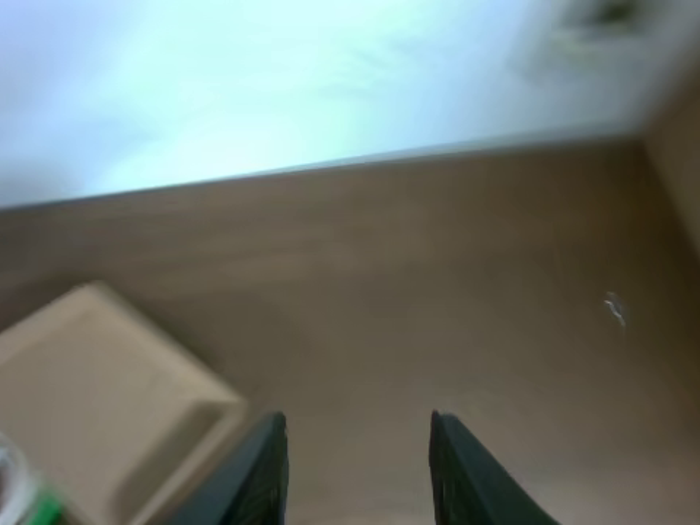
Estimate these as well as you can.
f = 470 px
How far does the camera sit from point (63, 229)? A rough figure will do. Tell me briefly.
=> Estimated at 58 centimeters.
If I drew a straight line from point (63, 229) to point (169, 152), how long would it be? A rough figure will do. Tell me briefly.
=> Around 17 centimeters.
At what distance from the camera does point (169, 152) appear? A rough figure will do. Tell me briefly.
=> 55 centimeters from the camera.
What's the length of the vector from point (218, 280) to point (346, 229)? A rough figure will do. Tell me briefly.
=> Roughly 17 centimeters in a straight line.
